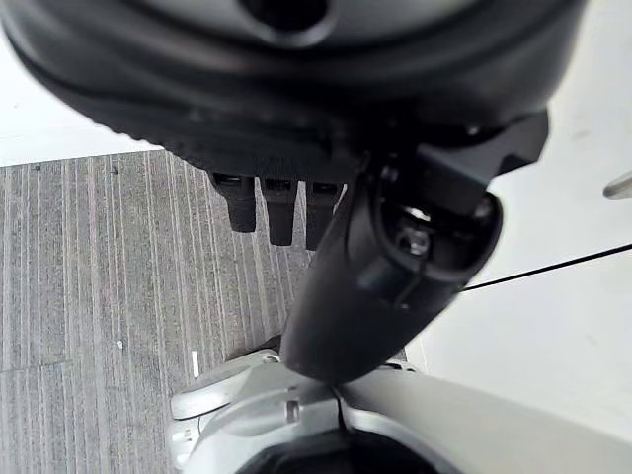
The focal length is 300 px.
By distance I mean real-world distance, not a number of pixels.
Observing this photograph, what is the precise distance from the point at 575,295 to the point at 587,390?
0.079m

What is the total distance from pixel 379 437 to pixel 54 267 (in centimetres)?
74.5

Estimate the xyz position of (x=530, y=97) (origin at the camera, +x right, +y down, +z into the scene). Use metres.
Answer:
(0.033, -0.025, 0.050)

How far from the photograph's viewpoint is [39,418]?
52.2cm

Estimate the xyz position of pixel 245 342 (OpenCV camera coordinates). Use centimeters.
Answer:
(-16.9, 18.7, 59.9)

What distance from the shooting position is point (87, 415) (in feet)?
1.758

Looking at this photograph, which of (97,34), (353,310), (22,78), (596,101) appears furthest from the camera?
(22,78)

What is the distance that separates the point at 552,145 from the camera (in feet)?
0.747

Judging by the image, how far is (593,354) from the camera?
228 mm

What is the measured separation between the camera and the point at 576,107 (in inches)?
8.04

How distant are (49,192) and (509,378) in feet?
2.804

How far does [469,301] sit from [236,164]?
39.4 cm

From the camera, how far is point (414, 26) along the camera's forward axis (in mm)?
41

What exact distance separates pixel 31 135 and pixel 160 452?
0.629 metres

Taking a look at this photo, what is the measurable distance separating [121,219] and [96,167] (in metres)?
0.128

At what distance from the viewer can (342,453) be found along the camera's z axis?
68 mm

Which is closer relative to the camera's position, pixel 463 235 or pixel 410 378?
pixel 463 235

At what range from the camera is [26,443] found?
0.509 metres

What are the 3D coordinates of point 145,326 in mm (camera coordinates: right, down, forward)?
(-355, 150, 580)

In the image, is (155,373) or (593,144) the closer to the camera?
(593,144)

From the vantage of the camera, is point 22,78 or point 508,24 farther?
point 22,78

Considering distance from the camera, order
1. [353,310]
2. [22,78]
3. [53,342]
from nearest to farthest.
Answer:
[353,310] < [22,78] < [53,342]

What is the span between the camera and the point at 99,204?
2.013 ft
